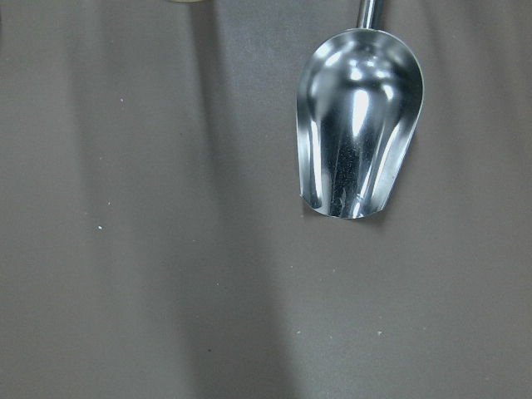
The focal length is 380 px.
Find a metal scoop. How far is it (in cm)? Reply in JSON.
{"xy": [361, 82], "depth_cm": 30.8}
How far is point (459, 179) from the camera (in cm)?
32.4
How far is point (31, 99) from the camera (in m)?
0.36
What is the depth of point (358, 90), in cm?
30.9
